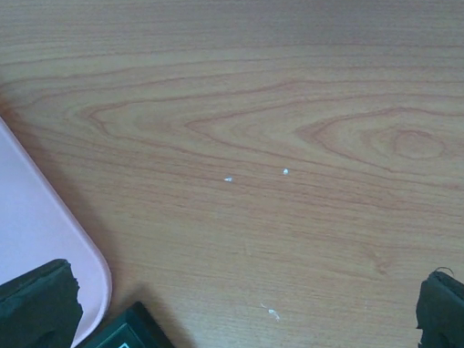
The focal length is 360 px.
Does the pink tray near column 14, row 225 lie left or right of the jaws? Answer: left
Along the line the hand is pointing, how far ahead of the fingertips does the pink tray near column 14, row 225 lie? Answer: around 4.7 in
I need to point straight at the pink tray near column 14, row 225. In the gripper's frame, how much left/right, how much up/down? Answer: 6.2 in to the left, then 2.7 in down
